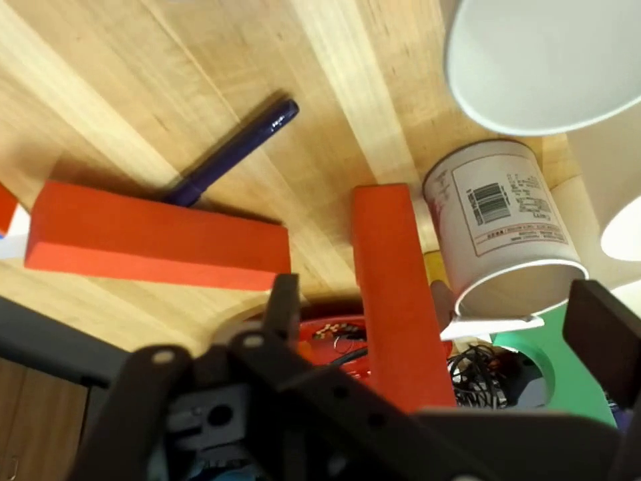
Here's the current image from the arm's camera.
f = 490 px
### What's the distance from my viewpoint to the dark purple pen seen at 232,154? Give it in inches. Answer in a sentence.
From the viewpoint of this photo, the dark purple pen seen at 232,154 is 10.8 inches away.

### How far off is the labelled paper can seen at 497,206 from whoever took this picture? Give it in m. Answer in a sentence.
The distance between the lens and the labelled paper can seen at 497,206 is 0.268 metres.

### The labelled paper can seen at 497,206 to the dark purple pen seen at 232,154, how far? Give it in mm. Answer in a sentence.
The vector from the labelled paper can seen at 497,206 to the dark purple pen seen at 232,154 has a length of 151 millimetres.

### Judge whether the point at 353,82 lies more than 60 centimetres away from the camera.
No.

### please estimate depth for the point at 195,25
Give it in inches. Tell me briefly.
The point at 195,25 is at a depth of 8.6 inches.

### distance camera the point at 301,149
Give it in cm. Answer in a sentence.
In this image, the depth of the point at 301,149 is roughly 28.7 centimetres.

